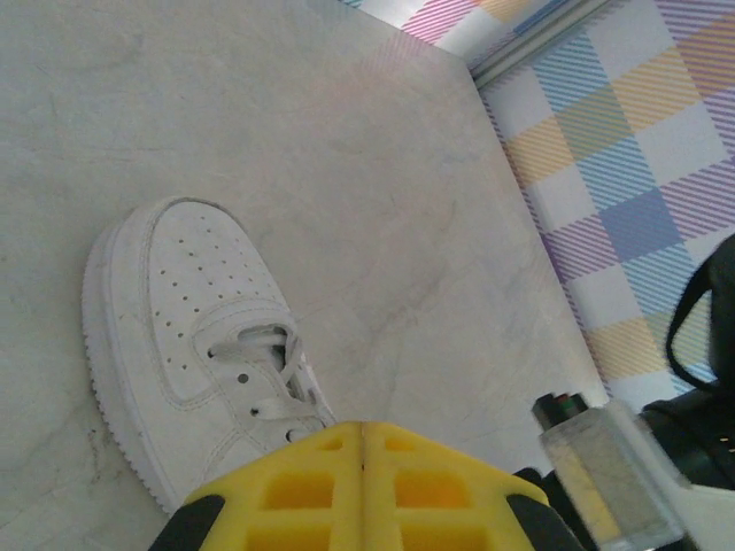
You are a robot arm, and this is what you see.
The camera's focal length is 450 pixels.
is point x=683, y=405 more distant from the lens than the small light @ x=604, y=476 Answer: Yes
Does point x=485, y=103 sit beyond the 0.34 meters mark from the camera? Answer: Yes
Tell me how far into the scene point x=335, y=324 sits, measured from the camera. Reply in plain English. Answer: Relative to the camera, point x=335, y=324 sits at a depth of 32 centimeters.
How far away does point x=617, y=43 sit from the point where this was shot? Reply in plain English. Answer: From the lens, point x=617, y=43 is about 66 centimeters away.
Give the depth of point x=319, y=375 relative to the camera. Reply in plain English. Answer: From the lens, point x=319, y=375 is about 29 centimeters away.
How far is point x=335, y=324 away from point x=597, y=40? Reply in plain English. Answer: From point x=335, y=324 to point x=597, y=40 it is 65 centimeters.
